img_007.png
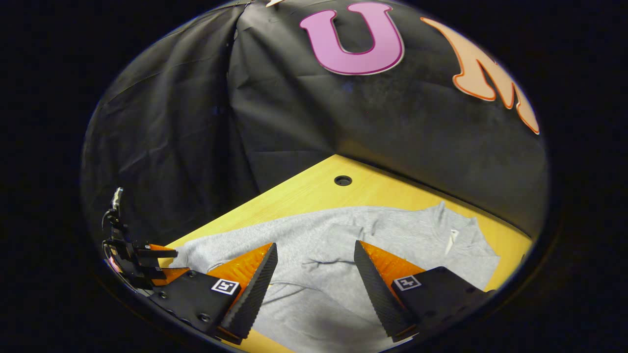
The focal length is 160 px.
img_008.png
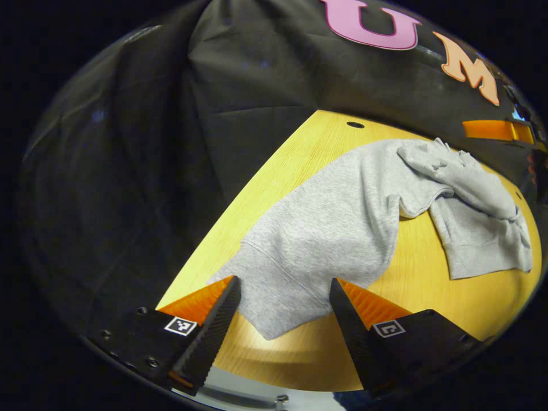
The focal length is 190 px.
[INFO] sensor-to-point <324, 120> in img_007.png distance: 49.3 centimeters
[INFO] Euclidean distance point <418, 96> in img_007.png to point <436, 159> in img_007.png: 18.3 centimeters
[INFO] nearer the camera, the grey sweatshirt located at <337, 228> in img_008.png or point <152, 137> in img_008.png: the grey sweatshirt located at <337, 228> in img_008.png
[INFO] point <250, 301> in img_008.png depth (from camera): 13.5 centimeters
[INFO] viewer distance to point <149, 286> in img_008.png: 43.3 centimeters
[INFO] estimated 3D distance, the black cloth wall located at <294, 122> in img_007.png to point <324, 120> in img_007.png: 13.9 centimeters
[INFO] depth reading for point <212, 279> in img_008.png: 14.7 centimeters
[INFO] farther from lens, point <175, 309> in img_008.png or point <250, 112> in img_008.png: point <250, 112> in img_008.png
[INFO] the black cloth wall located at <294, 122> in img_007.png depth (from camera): 57.2 centimeters
